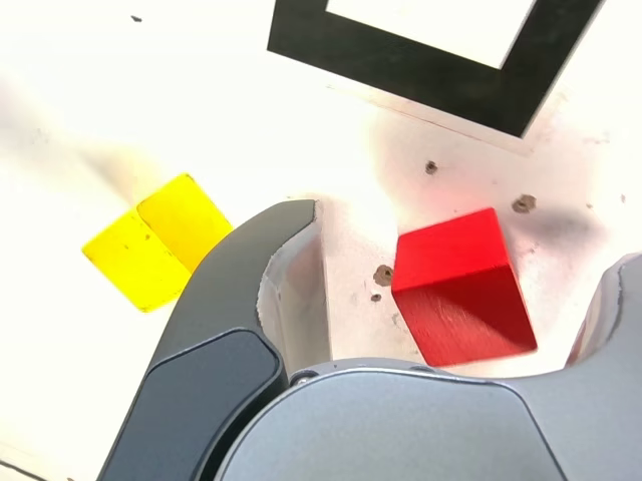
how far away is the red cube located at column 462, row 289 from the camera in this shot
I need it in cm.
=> 12.8 cm
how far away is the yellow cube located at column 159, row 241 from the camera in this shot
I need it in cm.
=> 15.0 cm
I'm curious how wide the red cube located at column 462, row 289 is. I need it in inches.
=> 1.5 in
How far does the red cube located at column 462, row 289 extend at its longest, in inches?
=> 2.1 in
